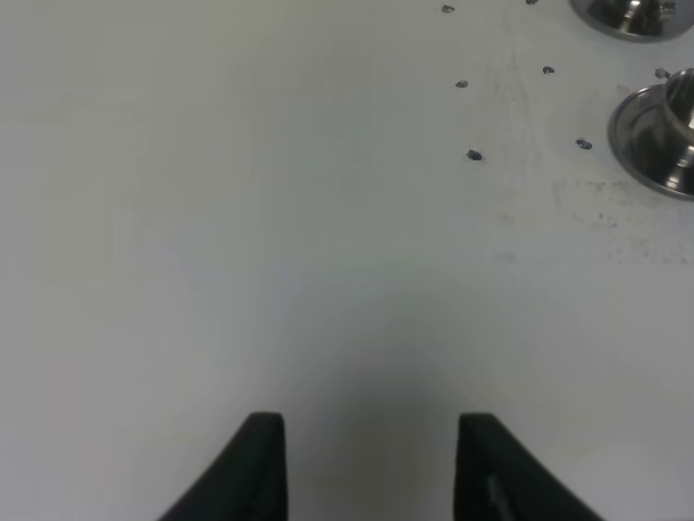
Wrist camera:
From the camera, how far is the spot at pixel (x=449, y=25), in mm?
504 millimetres

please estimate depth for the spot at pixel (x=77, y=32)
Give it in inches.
19.3 inches

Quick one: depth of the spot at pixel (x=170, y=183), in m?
0.421 metres

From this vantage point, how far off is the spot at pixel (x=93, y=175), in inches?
16.7 inches

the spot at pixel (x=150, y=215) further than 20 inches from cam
no

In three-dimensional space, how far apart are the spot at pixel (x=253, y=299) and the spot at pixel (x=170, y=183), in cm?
9.7 centimetres

